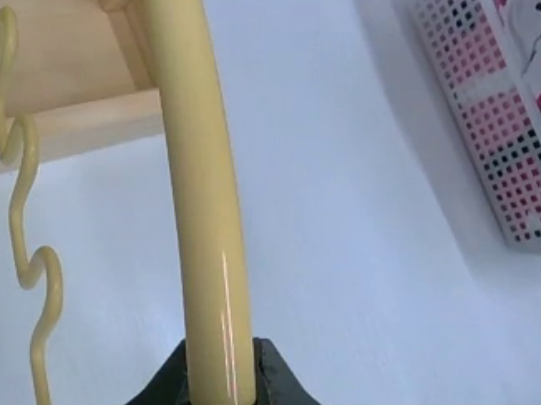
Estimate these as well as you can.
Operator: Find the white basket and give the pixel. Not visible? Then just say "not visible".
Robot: <463, 88>
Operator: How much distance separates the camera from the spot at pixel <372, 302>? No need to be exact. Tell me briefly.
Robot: Approximately 54 cm.
